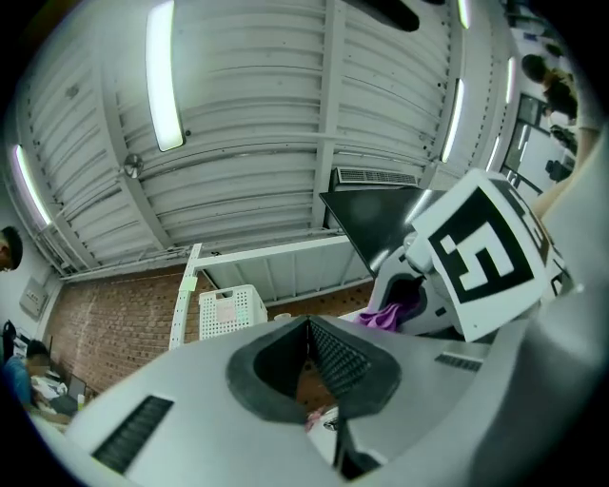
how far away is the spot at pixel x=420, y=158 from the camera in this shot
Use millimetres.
About 1611 millimetres
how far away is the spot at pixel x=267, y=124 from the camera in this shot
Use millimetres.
About 1051 millimetres
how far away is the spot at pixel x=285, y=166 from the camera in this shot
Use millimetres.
About 1374 millimetres
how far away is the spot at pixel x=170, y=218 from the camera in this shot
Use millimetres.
About 1346 millimetres
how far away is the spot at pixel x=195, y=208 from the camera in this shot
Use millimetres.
About 1380 millimetres
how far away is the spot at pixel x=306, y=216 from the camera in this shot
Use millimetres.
About 1849 millimetres
